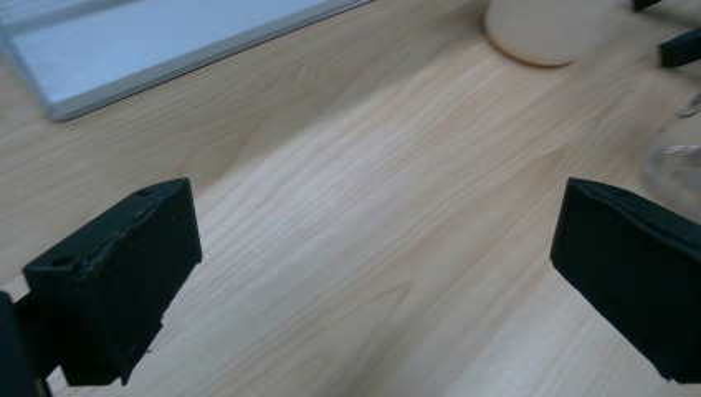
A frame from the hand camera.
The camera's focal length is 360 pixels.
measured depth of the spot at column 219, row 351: 150 millimetres.
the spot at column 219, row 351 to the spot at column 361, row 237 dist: 83 millimetres.
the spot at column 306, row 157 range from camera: 211 millimetres.
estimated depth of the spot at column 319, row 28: 286 millimetres.
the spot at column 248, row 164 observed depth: 205 millimetres.
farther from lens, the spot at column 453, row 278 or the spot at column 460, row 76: The spot at column 460, row 76.
